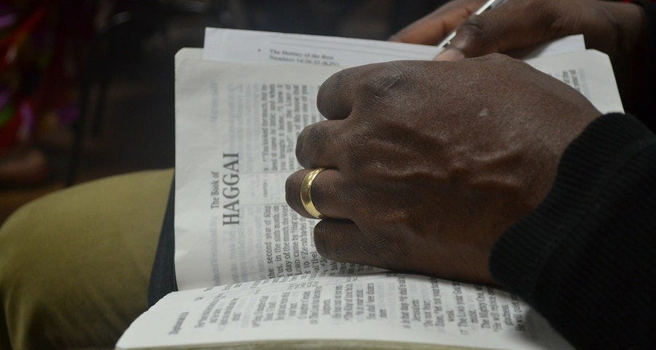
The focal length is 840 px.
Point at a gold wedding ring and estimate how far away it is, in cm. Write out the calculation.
Location: (308, 193)
Edges: (310, 171), (310, 214)
Size in the image = 214 - 171 = 43 px
Actual size ≈ 2.1 cm
Depth = focal length · actual size / size in the image = 840 · 2.1 / 43 = 41.0 cm
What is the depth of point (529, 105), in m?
0.38
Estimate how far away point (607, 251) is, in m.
0.33
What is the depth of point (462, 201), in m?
0.38
